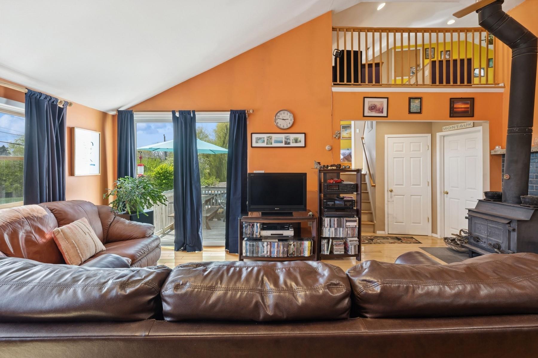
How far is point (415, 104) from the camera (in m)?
3.749
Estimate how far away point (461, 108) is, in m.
3.749
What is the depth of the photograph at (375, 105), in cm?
376.0
